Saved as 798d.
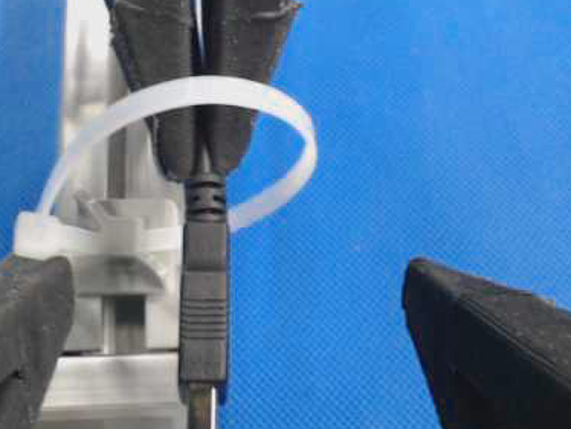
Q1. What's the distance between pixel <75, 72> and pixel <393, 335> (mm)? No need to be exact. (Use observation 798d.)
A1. 89

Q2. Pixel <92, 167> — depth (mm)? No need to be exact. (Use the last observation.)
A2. 190

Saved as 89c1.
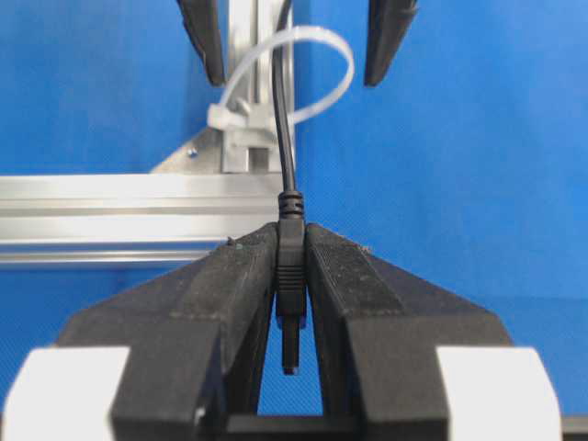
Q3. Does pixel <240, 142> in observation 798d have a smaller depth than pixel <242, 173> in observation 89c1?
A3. yes

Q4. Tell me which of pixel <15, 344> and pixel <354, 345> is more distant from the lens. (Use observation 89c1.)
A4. pixel <15, 344>

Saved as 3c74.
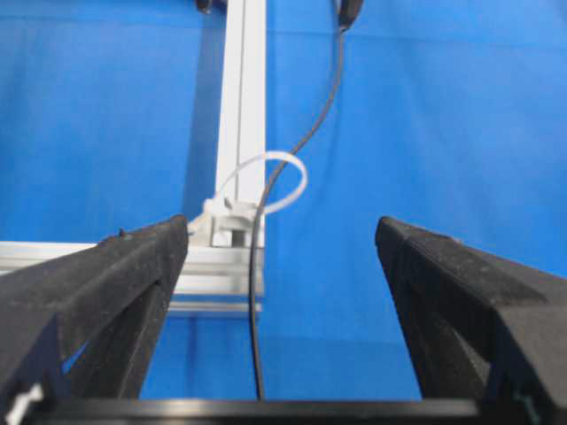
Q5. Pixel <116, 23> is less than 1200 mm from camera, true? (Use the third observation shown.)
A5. yes

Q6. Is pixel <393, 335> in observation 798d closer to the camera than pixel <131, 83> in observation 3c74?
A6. yes

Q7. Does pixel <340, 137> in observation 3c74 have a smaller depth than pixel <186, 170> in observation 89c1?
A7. no

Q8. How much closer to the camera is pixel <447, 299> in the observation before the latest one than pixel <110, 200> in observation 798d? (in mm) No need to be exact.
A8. 103

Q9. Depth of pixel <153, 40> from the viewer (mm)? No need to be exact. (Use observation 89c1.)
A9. 295

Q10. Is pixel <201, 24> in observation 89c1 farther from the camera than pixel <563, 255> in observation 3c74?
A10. no

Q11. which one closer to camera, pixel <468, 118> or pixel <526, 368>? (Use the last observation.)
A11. pixel <526, 368>

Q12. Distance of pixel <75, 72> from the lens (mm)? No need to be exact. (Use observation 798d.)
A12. 208

